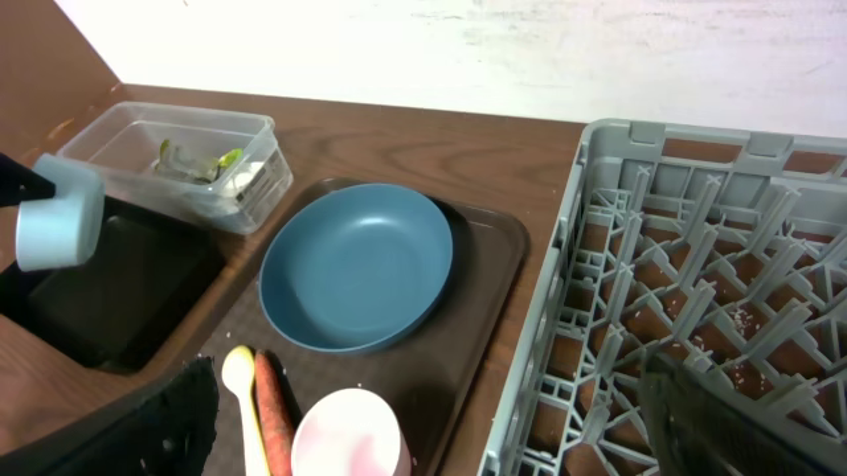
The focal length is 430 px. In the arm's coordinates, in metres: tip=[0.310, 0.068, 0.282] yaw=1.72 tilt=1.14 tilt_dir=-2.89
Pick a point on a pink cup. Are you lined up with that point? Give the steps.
Pink cup: pixel (348, 438)
Going straight down, the gripper lands: below the image
Gap right in the image ≈ -0.094 m
Gap up in the image ≈ 0.047 m
Image right, in the arm's axes = (cos(yaw), sin(yaw)) = (cos(1.72), sin(1.72)) = (-0.149, 0.989)
Image up, in the arm's axes = (-sin(yaw), cos(yaw)) = (-0.989, -0.149)
Move = gap right × image right + gap up × image up = -0.094 × (-0.149, 0.989) + 0.047 × (-0.989, -0.149) = (-0.032, -0.100) m
New position = tip + move = (0.310, 0.068) + (-0.032, -0.100) = (0.278, -0.032) m
Length of the move = √((-0.032)² + (-0.100)²) = 0.105 m
Lined up (within 0.02 m)? 0.105 ≥ 0.02, so no
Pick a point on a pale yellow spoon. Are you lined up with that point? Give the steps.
Pale yellow spoon: pixel (240, 372)
Going straight down, the gripper lands: below the image
Gap right in the image ≈ -0.244 m
Gap up in the image ≈ 0.133 m
Image right, in the arm's axes = (cos(yaw), sin(yaw)) = (cos(1.72), sin(1.72)) = (-0.149, 0.989)
Image up, in the arm's axes = (-sin(yaw), cos(yaw)) = (-0.989, -0.149)
Move = gap right × image right + gap up × image up = -0.244 × (-0.149, 0.989) + 0.133 × (-0.989, -0.149) = (-0.095, -0.261) m
New position = tip + move = (0.310, 0.068) + (-0.095, -0.261) = (0.215, -0.193) m
Length of the move = √((-0.095)² + (-0.261)²) = 0.278 m
Lined up (within 0.02 m)? 0.278 ≥ 0.02, so no
